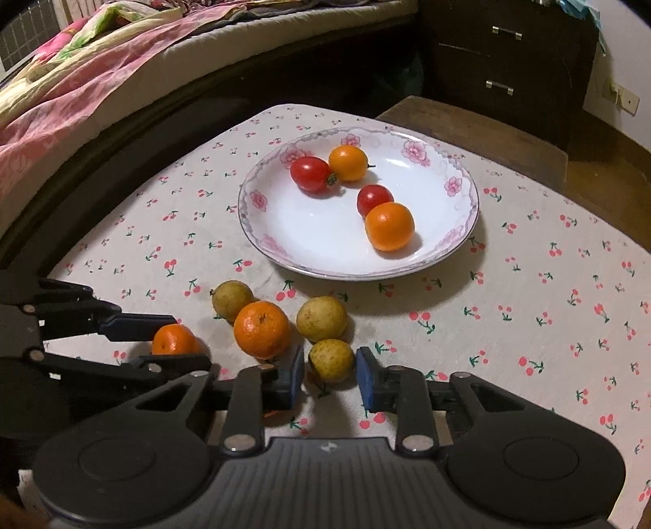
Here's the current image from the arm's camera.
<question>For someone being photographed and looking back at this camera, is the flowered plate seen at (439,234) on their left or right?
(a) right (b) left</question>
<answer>(b)</answer>
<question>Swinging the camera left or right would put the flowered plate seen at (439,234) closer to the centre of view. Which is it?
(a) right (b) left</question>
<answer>(a)</answer>
